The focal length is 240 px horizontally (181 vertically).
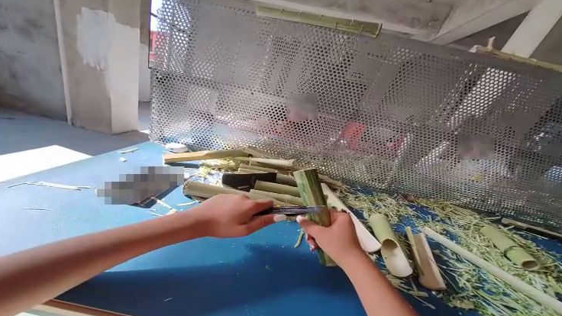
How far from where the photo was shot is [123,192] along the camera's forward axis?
42.2cm

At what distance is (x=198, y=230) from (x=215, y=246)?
0.079m

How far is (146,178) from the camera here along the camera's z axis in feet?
1.496

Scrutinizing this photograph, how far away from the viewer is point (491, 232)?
62.1cm

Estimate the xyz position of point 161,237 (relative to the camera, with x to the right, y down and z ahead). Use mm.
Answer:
(-135, 118, 257)

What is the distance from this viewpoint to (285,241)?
0.376m

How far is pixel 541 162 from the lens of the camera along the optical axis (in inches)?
67.40

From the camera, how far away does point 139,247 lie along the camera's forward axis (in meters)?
0.243

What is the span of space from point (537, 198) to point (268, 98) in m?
1.561

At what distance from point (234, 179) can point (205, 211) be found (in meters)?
0.262

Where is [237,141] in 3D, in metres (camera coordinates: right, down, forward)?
(-0.192, -0.092, 1.077)

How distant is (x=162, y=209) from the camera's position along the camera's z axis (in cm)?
39.4

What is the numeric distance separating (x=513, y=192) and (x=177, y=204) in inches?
59.46

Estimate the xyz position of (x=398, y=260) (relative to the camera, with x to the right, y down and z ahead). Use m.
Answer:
(0.194, 0.226, 0.385)

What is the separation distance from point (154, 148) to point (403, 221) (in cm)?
70.9

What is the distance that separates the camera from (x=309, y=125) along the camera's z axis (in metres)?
1.402

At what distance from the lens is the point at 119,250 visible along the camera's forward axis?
233mm
